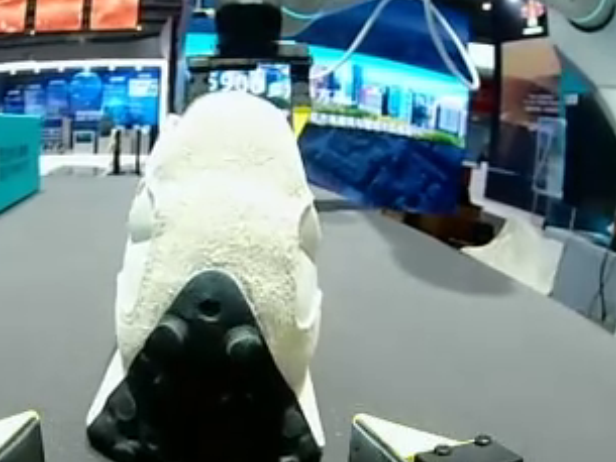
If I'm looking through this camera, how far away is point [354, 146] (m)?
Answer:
Around 2.69m.
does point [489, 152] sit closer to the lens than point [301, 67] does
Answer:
No
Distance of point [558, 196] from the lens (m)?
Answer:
Approximately 2.17m.
